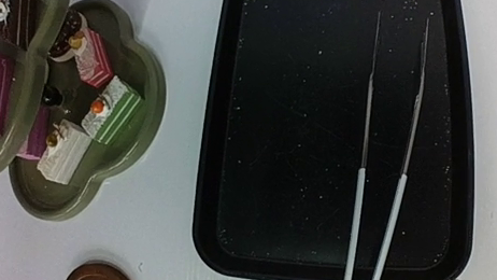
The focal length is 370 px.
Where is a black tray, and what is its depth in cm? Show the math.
Location: (284, 122)
Edges: (207, 108), (470, 116)
Size in the image = √((470 − 207)² + (116 − 108)²) = 263 px
Actual size ≈ 24.0 cm
Distance = focal length × actual size ÷ size in the image = 370 × 24.0 ÷ 263 = 33.8 cm
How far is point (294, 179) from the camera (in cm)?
33.2
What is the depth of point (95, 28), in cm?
41.9
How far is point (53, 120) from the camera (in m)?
0.399
